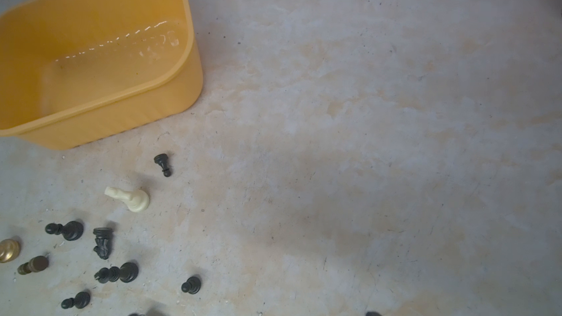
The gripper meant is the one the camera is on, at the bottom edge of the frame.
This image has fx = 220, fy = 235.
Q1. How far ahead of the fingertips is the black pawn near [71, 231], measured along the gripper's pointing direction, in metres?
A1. 0.135

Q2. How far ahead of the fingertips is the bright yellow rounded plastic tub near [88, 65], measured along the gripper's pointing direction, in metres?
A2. 0.278

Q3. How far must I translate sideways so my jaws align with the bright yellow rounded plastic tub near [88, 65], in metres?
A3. left by 0.229

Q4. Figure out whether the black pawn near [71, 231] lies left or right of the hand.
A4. left

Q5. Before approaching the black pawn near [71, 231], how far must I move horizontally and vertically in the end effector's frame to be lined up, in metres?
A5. left by 0.204; down by 0.063

